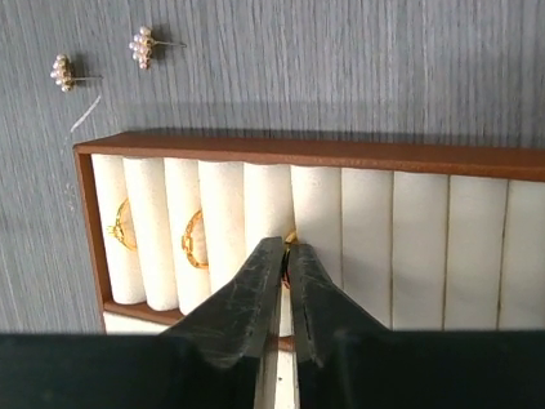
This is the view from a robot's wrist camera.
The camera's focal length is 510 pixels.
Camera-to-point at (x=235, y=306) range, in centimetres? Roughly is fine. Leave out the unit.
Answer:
9
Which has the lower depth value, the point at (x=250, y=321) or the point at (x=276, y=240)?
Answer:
point at (x=250, y=321)
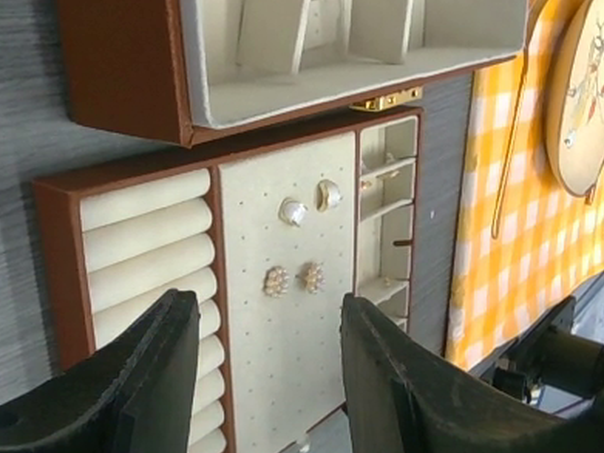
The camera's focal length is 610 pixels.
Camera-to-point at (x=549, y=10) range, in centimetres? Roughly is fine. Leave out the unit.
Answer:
49
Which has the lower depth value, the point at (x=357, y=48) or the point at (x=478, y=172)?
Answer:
point at (x=357, y=48)
